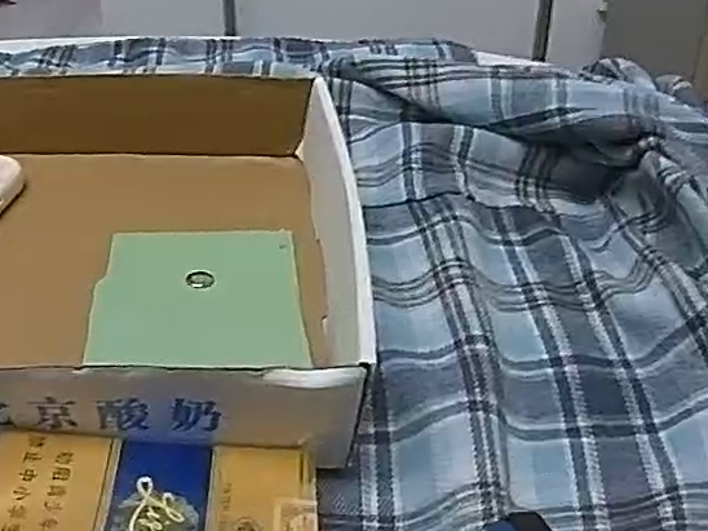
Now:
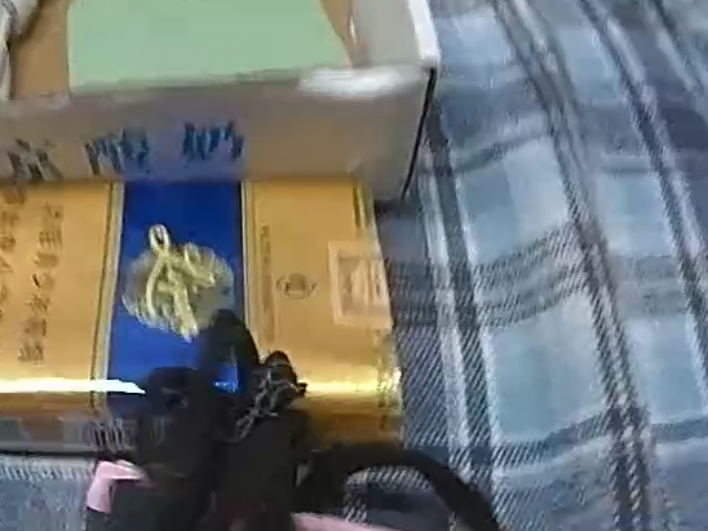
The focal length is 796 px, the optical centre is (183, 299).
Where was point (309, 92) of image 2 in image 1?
[274, 382]
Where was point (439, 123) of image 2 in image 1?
[384, 399]
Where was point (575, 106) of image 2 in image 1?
[499, 383]
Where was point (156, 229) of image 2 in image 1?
[143, 478]
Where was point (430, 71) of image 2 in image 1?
[368, 367]
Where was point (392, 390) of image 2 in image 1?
out of view
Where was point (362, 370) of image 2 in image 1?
out of view
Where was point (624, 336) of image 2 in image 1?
out of view
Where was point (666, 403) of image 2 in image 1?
out of view
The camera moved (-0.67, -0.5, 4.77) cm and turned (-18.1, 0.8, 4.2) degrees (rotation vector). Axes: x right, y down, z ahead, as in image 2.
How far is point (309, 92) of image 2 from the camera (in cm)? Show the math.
In image 1: (274, 382)
Lens distortion: too large to triangulate
Estimated depth: about 14.6 cm
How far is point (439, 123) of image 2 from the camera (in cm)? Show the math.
In image 1: (384, 399)
Lens distortion: too large to triangulate
Estimated depth: about 19.2 cm
